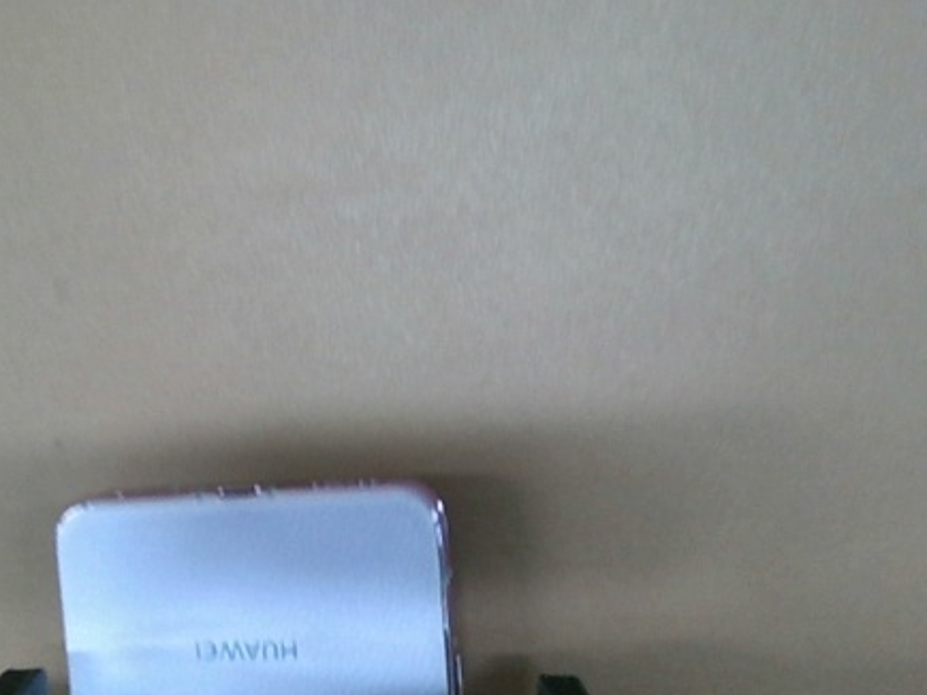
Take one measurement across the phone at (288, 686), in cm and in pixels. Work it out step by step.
Physical size ≈ 7.2 cm
Endpoints: (71, 694), (458, 681)
Size in the image = √((458 − 71)² + (694 − 681)²) = 387 px
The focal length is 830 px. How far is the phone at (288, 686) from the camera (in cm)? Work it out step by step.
Depth = focal length × physical size / size in the image = 830 × 7.2 / 387 = 15.4 cm
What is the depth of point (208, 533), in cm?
15.1
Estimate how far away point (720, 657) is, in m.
0.158
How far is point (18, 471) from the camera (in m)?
0.169
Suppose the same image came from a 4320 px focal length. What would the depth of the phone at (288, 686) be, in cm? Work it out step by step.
Depth = focal length × physical size / size in the image = 4320 × 7.2 / 387 = 80.4 cm
